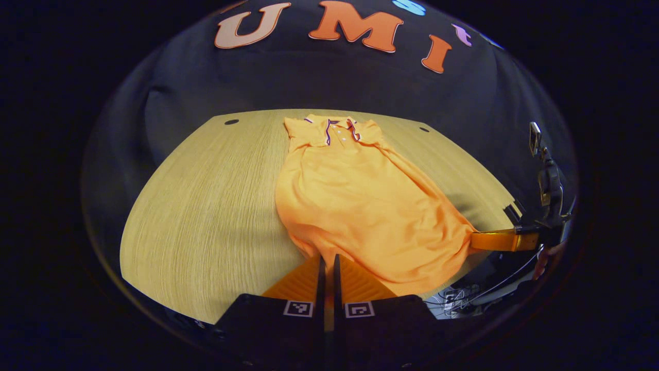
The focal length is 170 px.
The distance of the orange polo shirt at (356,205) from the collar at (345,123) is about 37 cm.
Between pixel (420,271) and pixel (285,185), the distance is 24 cm.
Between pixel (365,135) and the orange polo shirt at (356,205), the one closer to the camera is the orange polo shirt at (356,205).
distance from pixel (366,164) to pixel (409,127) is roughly 50 cm
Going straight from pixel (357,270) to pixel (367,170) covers 24 cm.
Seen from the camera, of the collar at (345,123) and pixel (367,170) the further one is the collar at (345,123).
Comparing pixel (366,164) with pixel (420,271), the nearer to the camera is pixel (420,271).
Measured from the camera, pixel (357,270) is 11 cm away.
